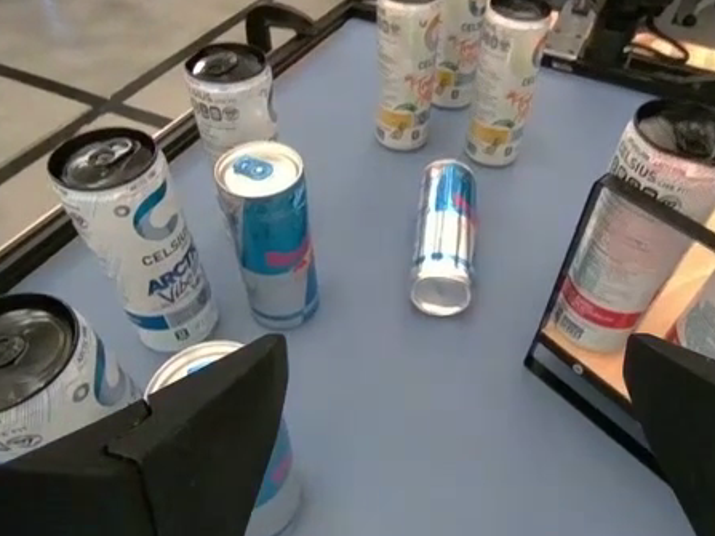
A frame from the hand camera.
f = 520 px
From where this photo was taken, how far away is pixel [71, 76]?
roughly 88.4 in
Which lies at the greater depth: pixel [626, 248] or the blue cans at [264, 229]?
the blue cans at [264, 229]
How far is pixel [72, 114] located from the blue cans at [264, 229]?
roughly 82.4 in
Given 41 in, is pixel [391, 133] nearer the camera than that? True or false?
true
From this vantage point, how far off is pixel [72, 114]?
roughly 81.1 in
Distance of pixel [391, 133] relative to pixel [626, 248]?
roughly 12.1 in
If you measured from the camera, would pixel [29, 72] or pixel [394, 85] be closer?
pixel [394, 85]
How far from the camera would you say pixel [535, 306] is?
roughly 16.1 in
